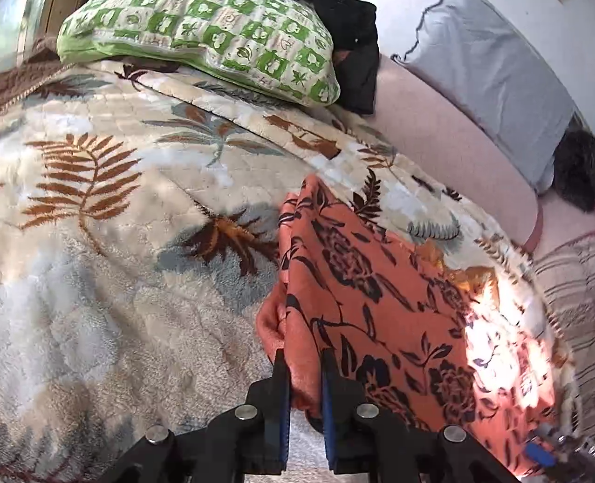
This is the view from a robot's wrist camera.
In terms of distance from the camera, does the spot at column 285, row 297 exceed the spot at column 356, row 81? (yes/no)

No.

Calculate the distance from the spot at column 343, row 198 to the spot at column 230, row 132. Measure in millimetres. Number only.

168

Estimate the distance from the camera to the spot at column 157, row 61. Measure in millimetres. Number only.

349

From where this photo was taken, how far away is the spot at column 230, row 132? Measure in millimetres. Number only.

343

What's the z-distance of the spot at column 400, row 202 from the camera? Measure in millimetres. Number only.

438

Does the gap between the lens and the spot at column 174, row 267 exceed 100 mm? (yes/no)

Yes.

